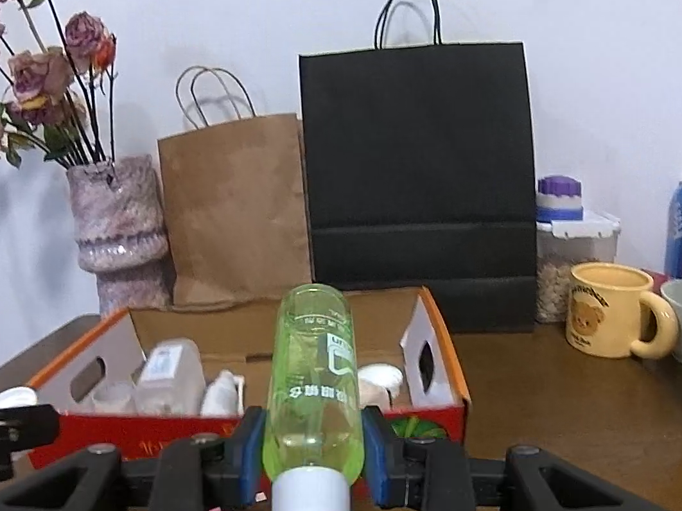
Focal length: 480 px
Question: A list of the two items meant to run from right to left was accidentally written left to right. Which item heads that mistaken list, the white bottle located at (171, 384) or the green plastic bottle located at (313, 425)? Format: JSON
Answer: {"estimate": "the white bottle"}

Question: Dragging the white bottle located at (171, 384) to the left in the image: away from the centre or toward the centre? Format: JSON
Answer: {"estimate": "away from the centre"}

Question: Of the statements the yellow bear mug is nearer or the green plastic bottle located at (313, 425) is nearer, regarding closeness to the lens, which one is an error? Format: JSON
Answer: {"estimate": "the yellow bear mug is nearer"}

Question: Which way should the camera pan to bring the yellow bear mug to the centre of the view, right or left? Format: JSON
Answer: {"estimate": "right"}

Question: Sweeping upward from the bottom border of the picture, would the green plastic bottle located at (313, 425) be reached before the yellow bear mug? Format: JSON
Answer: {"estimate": "yes"}

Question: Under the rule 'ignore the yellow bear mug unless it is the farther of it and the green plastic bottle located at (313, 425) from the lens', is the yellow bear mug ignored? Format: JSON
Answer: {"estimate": "no"}

